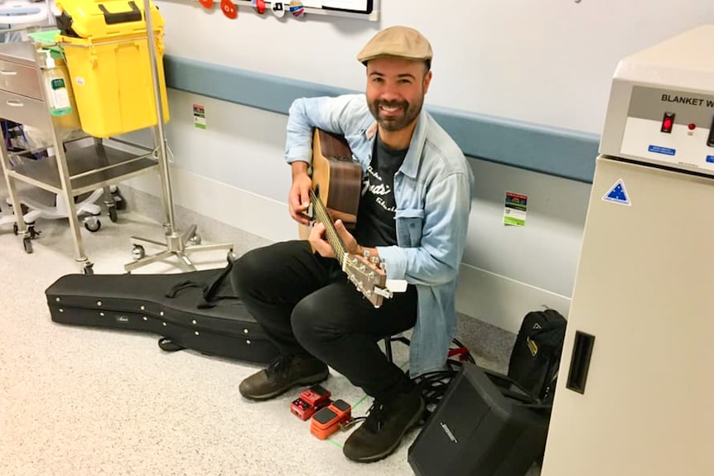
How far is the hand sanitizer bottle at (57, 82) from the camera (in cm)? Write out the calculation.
Endpoints: (53, 48), (62, 116)
True size ≈ 26.4 cm
Apparent size = √((62 - 53)² + (116 - 48)²) = 69 px
Focal length ≈ 610 px
Depth = focal length · true size / apparent size = 610 · 26.4 / 69 = 233.4 cm
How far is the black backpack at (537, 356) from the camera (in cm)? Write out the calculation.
Endpoints: (554, 309), (537, 401)
True size ≈ 27.7 cm
Apparent size = √((554 - 537)² + (401 - 309)²) = 94 px
Depth = focal length · true size / apparent size = 610 · 27.7 / 94 = 179.8 cm
